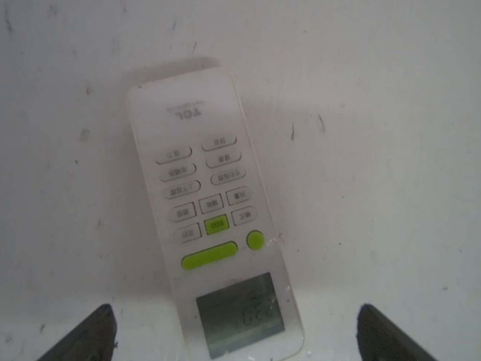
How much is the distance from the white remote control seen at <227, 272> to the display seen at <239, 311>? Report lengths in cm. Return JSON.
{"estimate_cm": 1.8}
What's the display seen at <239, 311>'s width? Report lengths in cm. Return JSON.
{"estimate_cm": 3.7}
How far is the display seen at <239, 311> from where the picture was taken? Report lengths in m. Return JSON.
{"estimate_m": 0.117}
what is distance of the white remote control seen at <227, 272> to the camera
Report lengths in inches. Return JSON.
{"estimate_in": 4.7}
